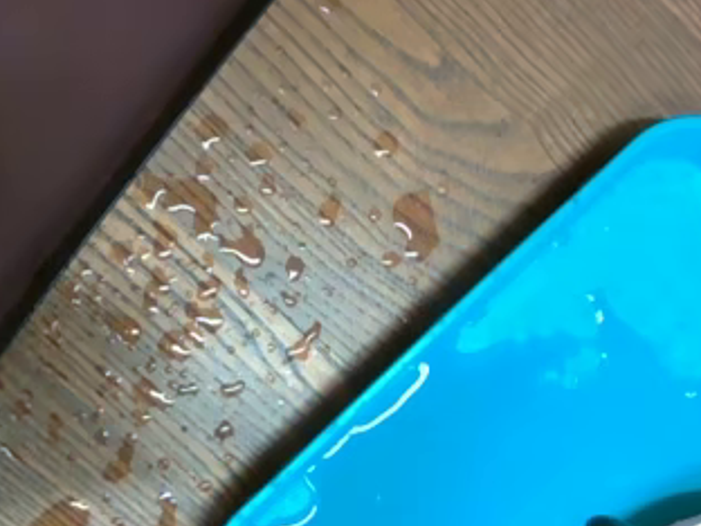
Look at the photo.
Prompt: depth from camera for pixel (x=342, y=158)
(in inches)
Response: 11.2 inches

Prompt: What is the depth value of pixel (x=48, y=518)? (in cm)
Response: 24.0 centimetres

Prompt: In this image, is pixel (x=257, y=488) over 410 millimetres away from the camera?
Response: no

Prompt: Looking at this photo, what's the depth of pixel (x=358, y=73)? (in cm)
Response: 28.8 centimetres

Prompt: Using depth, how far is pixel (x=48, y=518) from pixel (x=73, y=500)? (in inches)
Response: 0.4 inches

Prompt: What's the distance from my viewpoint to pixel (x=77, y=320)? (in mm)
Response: 245 millimetres

